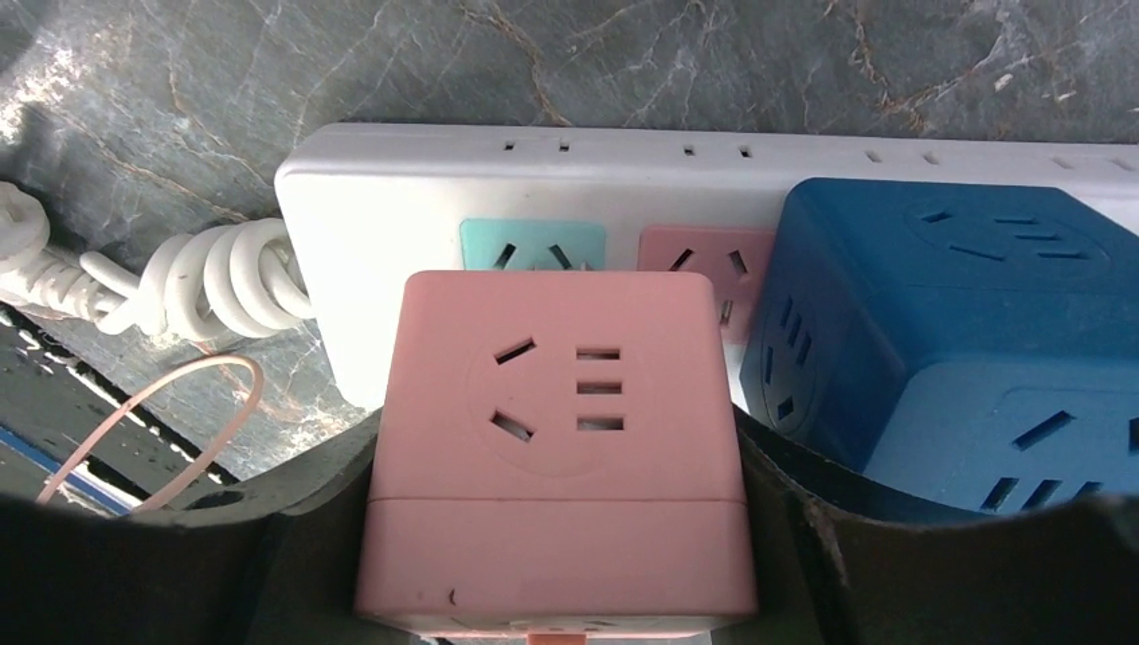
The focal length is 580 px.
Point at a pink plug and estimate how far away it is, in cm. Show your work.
Position in the image: (559, 509)
Edges: (376, 454), (738, 454)
Apparent size = 738 - 376 = 362 px
Real size ≈ 5.6 cm
Depth = focal length * real size / apparent size = 580 * 5.6 / 362 = 9.0 cm
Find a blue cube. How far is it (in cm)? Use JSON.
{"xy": [943, 356], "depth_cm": 7.7}
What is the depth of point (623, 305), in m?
0.106
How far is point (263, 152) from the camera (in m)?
0.159
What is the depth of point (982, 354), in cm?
7.6
